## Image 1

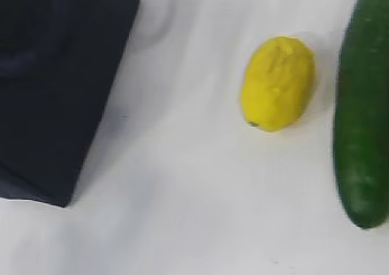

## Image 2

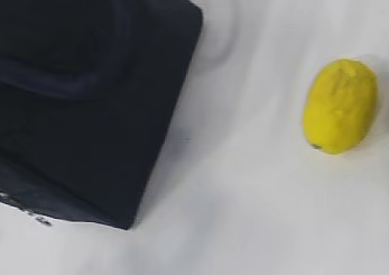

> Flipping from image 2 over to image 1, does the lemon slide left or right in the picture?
Left.
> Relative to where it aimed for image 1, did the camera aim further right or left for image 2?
Left.
